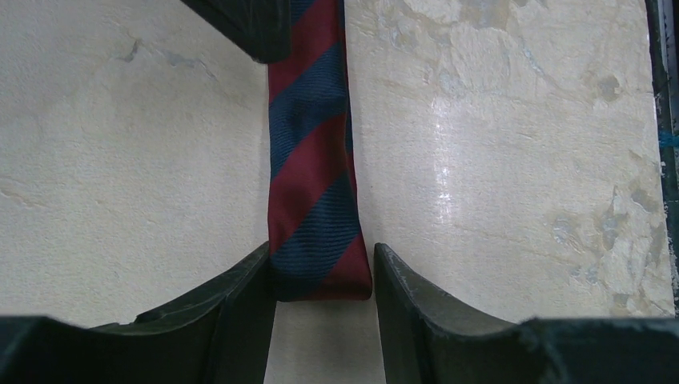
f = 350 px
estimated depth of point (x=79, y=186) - 6.1 in
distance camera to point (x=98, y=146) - 6.1 in
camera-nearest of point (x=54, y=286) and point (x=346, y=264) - Point (x=346, y=264)
